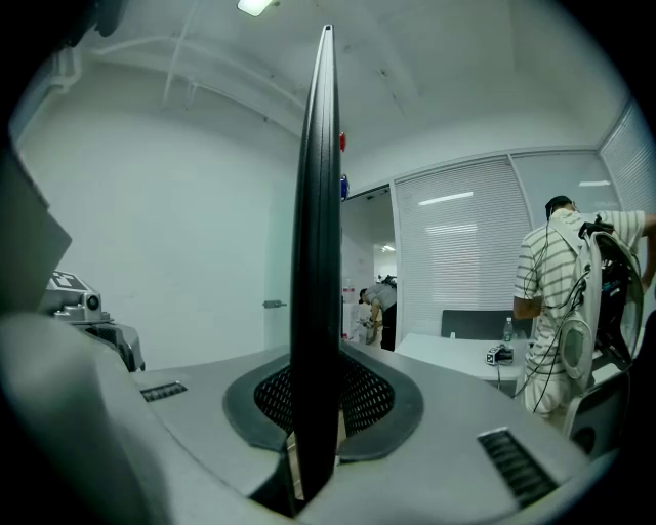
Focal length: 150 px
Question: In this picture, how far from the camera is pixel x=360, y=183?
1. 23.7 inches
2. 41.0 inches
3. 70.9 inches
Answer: 3

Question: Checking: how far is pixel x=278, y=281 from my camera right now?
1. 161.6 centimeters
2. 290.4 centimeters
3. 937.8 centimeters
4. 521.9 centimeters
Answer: 1

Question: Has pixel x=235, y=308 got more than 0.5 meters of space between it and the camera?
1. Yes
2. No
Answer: 1

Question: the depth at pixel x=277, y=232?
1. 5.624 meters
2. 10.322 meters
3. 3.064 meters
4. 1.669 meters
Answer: 4

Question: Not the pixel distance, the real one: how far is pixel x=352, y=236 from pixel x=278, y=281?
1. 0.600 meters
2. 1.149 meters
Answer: 2

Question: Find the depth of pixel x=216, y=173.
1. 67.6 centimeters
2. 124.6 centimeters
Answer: 2

